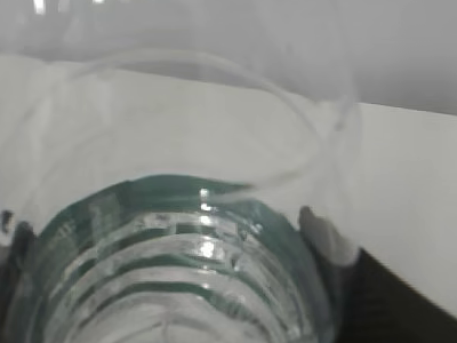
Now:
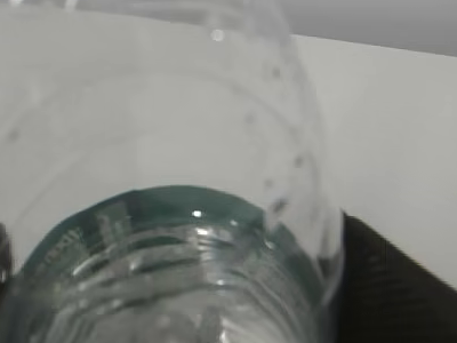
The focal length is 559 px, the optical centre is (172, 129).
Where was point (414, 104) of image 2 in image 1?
[406, 162]
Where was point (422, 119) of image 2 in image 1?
[413, 176]
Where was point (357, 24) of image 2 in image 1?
[353, 80]
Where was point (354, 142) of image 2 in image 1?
[355, 201]
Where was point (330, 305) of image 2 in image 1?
on the gripper
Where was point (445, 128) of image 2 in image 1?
[433, 185]
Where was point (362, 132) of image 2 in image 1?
[361, 190]
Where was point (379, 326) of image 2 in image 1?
on the gripper
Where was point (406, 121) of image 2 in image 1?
[399, 179]
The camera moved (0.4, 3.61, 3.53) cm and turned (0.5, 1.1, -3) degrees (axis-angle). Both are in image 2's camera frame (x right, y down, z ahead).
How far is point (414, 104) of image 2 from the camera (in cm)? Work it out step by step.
In image 1: (406, 162)
Lens distortion: small
Corrected for the turn = (406, 162) rotated by (-0.5, -1.1, 3) degrees = (391, 178)
Parallax in y = 178 − 104 = 74 px
Pixels from centre = 178 − 129 = 49 px
Depth = (focal length × move down − pixels from centre × move ahead) / parallax = (559 × 3.61 − 49 × 3.53) / 74 = (2017.99 − 172.97) / 74 = 1845.02 / 74 = 24.9 cm
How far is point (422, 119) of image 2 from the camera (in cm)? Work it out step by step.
In image 1: (413, 176)
Lens distortion: small
Corrected for the turn = (413, 176) rotated by (-0.5, -1.1, 3) degrees = (398, 193)
Parallax in y = 193 − 119 = 74 px
Pixels from centre = 193 − 129 = 64 px
Depth = (focal length × move down − pixels from centre × move ahead) / parallax = (559 × 3.61 − 64 × 3.53) / 74 = (2017.99 − 225.92) / 74 = 1792.07 / 74 = 24.2 cm
